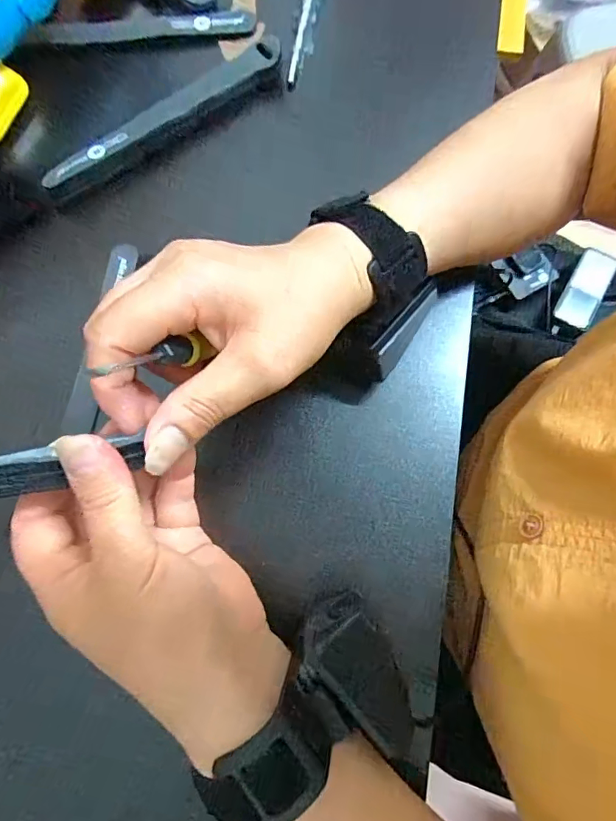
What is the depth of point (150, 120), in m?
0.343
